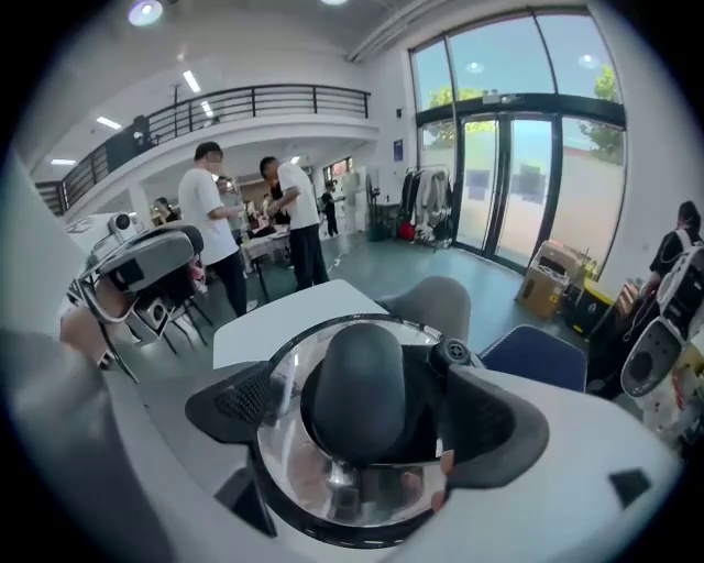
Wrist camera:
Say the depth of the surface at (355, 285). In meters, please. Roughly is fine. It's 2.4 m away.
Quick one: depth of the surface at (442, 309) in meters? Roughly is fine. 0.7 m or so.
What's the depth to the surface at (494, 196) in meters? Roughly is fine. About 2.2 m.
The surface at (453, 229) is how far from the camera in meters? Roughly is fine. It's about 3.1 m away.
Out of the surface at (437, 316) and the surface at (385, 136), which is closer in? Should be the surface at (437, 316).
